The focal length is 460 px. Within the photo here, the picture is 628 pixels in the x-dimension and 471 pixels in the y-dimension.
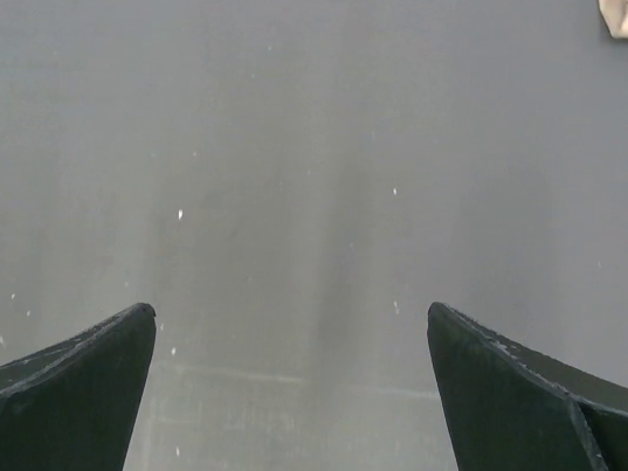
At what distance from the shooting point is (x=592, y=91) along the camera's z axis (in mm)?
348

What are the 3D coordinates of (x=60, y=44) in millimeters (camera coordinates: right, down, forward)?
(-233, -175, 416)

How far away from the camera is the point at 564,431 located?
7.5 centimetres

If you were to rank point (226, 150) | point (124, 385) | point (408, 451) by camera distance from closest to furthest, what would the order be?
point (124, 385) → point (408, 451) → point (226, 150)

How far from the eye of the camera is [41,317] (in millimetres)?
361

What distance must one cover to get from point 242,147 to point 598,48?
283 mm

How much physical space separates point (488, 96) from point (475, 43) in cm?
4.6

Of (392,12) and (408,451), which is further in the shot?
(392,12)

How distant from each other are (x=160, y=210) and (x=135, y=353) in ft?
0.844

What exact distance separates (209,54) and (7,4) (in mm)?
219

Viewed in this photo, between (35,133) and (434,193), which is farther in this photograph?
(35,133)

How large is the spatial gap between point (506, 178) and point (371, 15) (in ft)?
0.570

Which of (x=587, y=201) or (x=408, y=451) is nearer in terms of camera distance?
(x=408, y=451)

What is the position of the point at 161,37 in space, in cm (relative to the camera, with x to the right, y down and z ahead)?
(-13.4, -17.4, 40.4)

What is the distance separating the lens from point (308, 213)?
353 millimetres

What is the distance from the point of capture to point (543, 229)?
329 mm

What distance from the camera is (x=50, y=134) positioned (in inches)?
15.62

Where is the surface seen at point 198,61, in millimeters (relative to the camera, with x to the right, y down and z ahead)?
(-99, -149, 394)

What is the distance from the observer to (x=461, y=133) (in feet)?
1.155

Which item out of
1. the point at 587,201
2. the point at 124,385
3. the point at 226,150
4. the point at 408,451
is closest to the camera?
the point at 124,385

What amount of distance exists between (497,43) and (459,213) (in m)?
0.141

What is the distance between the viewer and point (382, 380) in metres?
0.320

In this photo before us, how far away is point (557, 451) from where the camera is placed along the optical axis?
0.076m
